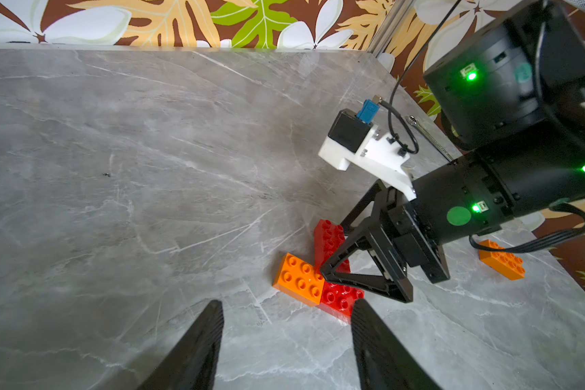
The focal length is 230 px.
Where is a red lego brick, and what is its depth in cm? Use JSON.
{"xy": [339, 297], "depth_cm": 24.1}
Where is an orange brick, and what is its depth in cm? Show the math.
Location: (299, 281)
Endpoints: (280, 269), (322, 291)
Apparent size = √((322 - 280)² + (291 - 269)²) = 47 px
Real size ≈ 4.8 cm
Distance from the camera = focal length · real size / apparent size = 230 · 4.8 / 47 = 23.5 cm
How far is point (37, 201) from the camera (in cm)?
20.8
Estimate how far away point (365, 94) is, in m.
0.51
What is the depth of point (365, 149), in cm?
20.2
